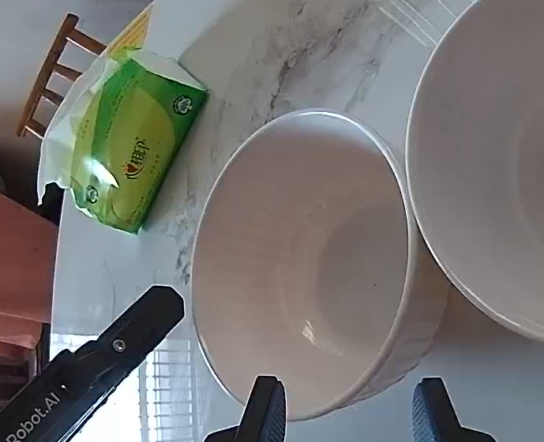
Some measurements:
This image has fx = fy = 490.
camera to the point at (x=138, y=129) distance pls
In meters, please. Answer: The camera is 0.34 meters from the point at (x=138, y=129).
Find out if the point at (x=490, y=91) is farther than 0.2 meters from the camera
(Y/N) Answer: N.
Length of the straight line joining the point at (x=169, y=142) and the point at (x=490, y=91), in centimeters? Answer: Estimated: 26 centimeters.
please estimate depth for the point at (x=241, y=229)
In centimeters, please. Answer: 21 centimeters or so.
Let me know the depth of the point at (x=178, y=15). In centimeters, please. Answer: Roughly 44 centimeters.
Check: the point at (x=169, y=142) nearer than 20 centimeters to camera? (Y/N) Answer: N.
